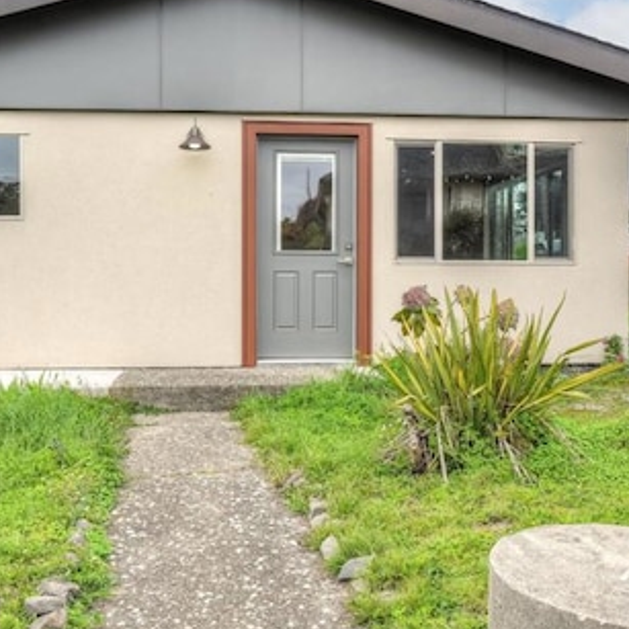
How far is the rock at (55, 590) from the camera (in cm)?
306.1
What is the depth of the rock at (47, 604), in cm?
291.6
